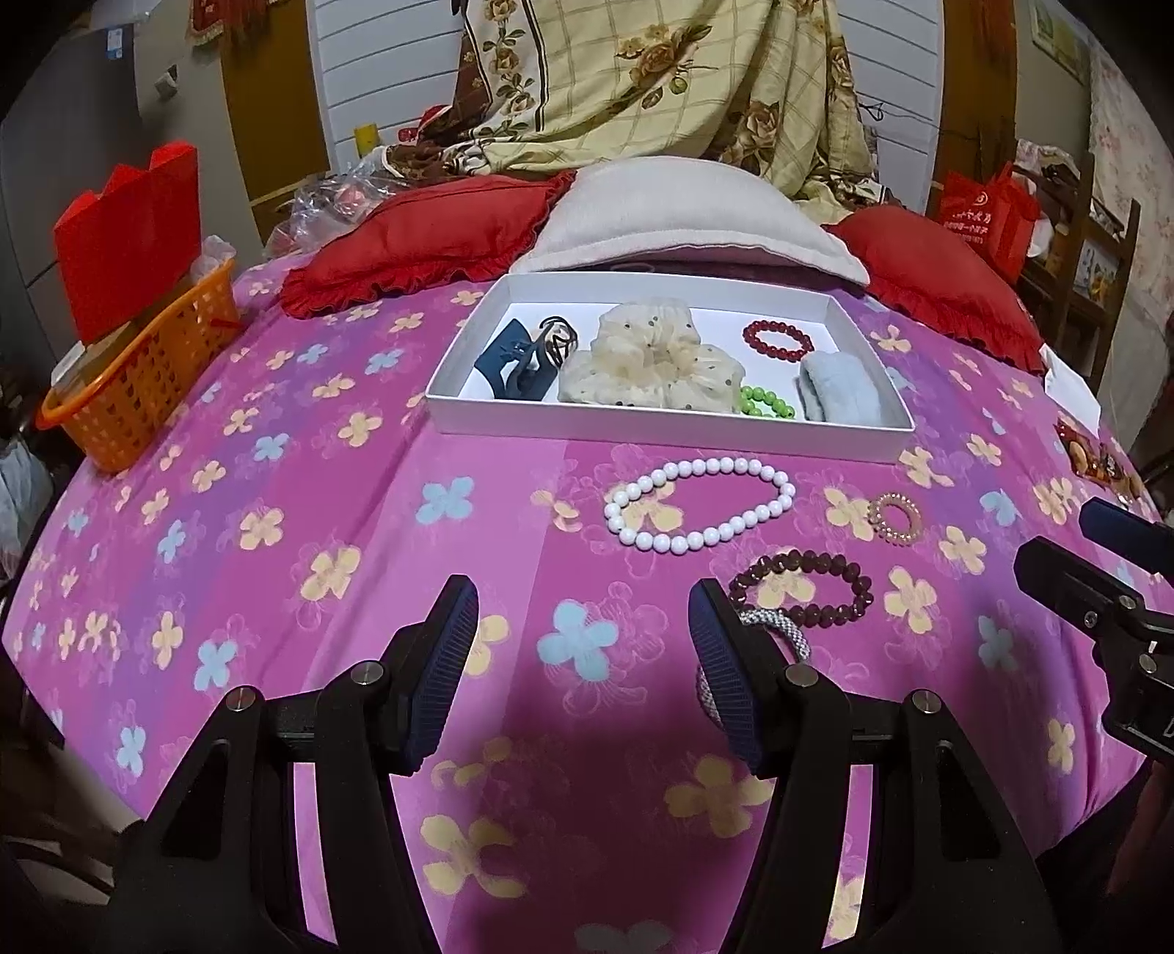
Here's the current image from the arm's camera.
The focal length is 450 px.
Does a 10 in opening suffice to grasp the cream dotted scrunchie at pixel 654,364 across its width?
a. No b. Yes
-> b.
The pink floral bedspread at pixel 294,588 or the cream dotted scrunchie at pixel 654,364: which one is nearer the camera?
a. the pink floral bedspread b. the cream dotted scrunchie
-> a.
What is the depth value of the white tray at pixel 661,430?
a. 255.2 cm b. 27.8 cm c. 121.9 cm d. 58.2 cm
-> b.
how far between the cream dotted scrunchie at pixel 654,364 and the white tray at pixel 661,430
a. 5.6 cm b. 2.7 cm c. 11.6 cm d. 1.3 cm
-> a.
